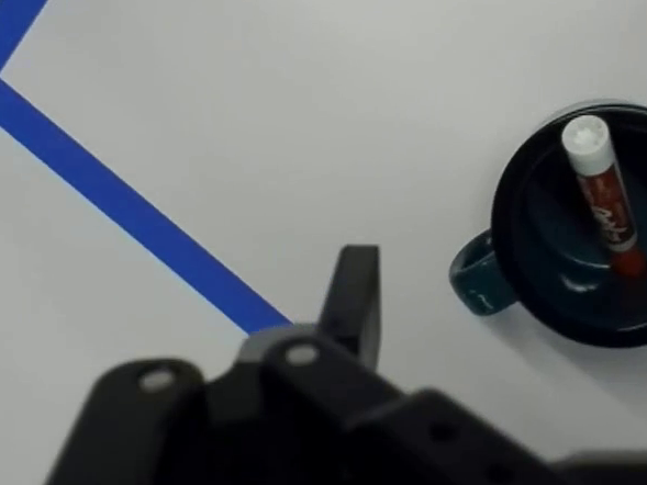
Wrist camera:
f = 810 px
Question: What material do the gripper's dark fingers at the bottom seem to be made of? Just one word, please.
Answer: Plastic

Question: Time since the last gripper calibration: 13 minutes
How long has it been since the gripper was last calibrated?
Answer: 13 minutes

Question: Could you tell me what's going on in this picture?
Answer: A dark robotic gripper hovers over a white surface marked with blue stripes, next to a dark teal mug holding a red and white marker.

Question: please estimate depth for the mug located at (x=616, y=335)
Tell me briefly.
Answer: Depth: 33 centimetres.

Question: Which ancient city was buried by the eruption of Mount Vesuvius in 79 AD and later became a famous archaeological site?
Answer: Pompeii was buried by the eruption of Mount Vesuvius in 79 AD.

